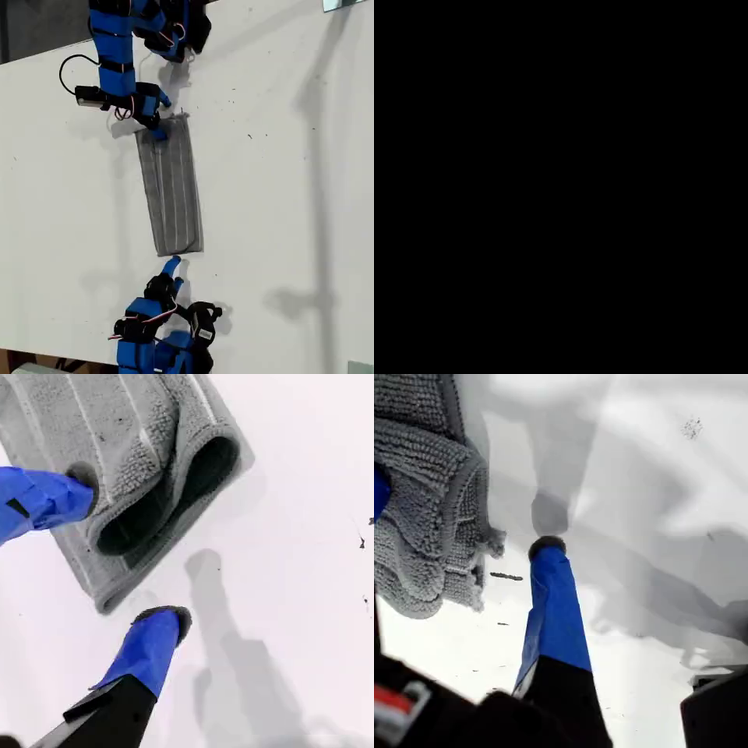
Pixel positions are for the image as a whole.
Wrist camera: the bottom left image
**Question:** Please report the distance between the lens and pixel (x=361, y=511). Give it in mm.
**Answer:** 166

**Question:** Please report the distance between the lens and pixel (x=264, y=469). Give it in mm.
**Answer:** 193

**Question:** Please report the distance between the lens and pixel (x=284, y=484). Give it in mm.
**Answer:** 186

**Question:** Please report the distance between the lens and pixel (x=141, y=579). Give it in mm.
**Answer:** 238

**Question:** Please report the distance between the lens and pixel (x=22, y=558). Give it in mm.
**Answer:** 315

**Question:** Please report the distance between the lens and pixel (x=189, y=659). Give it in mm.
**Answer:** 216

